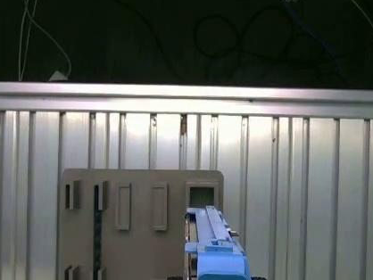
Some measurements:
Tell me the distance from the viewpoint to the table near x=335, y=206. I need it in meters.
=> 0.456 meters
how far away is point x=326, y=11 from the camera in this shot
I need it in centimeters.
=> 131.2 centimeters
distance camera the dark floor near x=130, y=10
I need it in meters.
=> 1.331 meters
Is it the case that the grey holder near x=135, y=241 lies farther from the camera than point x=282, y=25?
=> Nope
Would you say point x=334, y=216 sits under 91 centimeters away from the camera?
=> Yep
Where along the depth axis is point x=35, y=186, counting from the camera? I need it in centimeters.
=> 46.4 centimeters
